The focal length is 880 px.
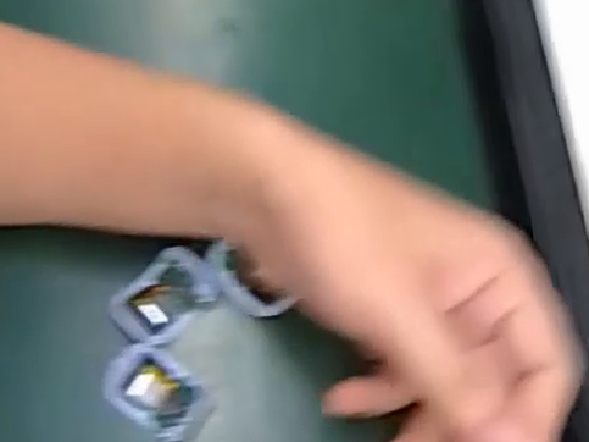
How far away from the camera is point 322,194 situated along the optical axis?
1.062ft

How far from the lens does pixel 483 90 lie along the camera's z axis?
531mm

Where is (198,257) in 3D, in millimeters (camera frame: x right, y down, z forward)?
(-43, 16, 394)

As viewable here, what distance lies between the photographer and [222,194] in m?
0.34

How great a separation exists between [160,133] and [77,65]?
5.4cm

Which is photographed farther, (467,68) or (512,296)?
(467,68)

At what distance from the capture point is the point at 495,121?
536 mm

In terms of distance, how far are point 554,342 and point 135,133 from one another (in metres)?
0.17

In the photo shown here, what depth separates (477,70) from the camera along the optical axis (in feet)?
1.74

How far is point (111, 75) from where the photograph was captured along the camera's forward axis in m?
0.35

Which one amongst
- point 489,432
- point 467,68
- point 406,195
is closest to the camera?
point 489,432

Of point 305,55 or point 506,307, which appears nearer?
point 506,307

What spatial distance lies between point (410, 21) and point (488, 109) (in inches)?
2.77

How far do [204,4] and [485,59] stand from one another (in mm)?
172

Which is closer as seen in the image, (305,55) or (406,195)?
(406,195)

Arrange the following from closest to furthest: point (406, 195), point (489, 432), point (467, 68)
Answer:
point (489, 432) → point (406, 195) → point (467, 68)

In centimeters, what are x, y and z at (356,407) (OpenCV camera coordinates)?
(2.3, 6.9, 33.1)

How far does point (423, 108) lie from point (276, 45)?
9.8 cm

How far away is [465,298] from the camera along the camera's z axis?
31.9 centimetres

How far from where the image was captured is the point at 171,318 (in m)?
0.40

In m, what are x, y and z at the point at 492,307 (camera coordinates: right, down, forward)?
(0.070, 0.031, 0.321)

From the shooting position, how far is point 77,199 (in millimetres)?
365

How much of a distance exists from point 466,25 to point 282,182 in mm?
246
